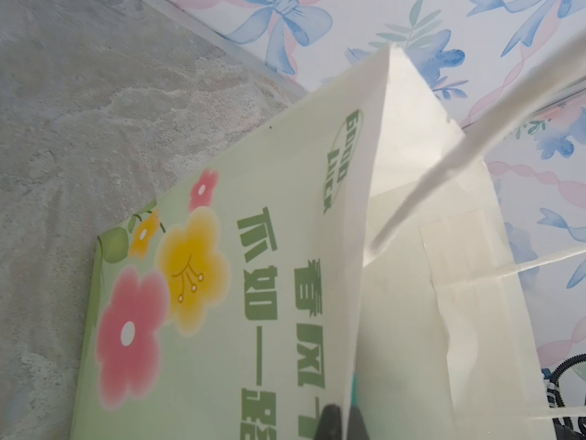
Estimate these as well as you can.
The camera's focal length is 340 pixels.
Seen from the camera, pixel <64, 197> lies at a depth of 29.2 centimetres.
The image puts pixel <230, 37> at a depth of 49.8 centimetres.
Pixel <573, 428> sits 38.3 centimetres from the camera.
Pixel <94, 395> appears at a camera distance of 22.9 centimetres.
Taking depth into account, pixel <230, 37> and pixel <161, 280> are 40.7 centimetres apart.
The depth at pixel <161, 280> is 19.3 centimetres.
